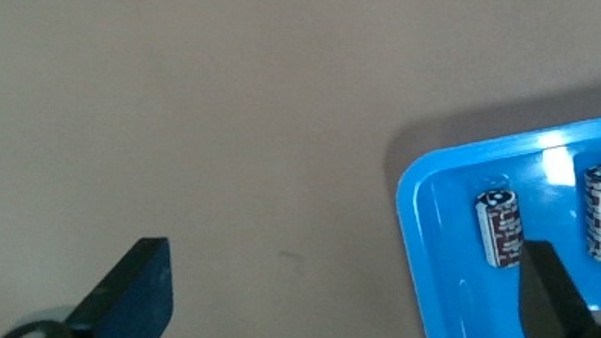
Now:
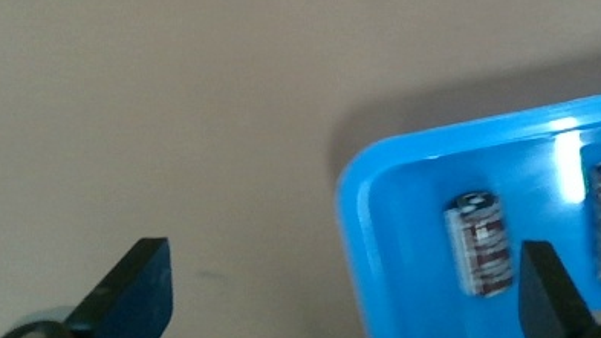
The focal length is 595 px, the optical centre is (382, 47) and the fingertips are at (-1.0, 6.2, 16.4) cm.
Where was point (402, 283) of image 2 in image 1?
[443, 261]
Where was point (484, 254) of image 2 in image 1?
[505, 236]
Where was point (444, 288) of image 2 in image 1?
[475, 262]
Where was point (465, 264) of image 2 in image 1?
[491, 243]
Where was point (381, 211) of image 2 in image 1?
[428, 205]
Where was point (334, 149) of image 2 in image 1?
[389, 157]
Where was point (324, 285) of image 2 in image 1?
[380, 262]
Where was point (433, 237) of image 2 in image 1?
[467, 224]
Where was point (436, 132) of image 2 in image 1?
[470, 146]
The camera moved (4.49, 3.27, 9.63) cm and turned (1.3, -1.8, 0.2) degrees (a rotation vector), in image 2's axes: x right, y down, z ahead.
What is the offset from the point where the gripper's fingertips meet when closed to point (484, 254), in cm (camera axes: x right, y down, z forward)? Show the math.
Match in image 1: (505, 236)
Lens distortion: small
Corrected for the turn = (505, 236) rotated by (-1.3, 1.8, -0.2) degrees = (526, 252)
Parallax in x = 526 - 484 = 42 px
Pixels from centre = 526 - 382 = 144 px
Depth = (focal length * move right - pixels from centre * move ahead) / parallax = (595 * 4.49 - 144 * 9.63) / 42 = (2671.55 - 1386.72) / 42 = 1284.83 / 42 = 30.6 cm
Right of the camera = (x - centre x) * depth / focal length = (484 - 382) * 30.6 / 595 = 5.2 cm
Down from the camera = (y - centre y) * depth / focal length = (254 - 47) * 30.6 / 595 = 10.6 cm
Offset = (right, down, depth) - fingertips = (5.2, 10.6, 30.6) - (-1.0, 6.2, 16.4) = (6.2, 4.4, 14.2) cm
Would closing now pinch that exact spot? no
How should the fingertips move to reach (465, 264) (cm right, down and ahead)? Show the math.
Match in image 1: (491, 243)
Lens distortion: small
Corrected for the turn = (491, 243) rotated by (-1.3, 1.8, -0.2) degrees = (512, 259)
Parallax in x = 512 - 465 = 47 px
Pixels from centre = 512 - 382 = 130 px
Depth = (focal length * move right - pixels from centre * move ahead) / parallax = (595 * 4.49 - 130 * 9.63) / 47 = (2671.55 - 1251.9) / 47 = 1419.65 / 47 = 30.2 cm
Right of the camera = (x - centre x) * depth / focal length = (465 - 382) * 30.2 / 595 = 4.2 cm
Down from the camera = (y - centre y) * depth / focal length = (264 - 47) * 30.2 / 595 = 11.0 cm
Offset = (right, down, depth) - fingertips = (4.2, 11.0, 30.2) - (-1.0, 6.2, 16.4) = (5.2, 4.8, 13.8) cm
Would closing now pinch that exact spot? no
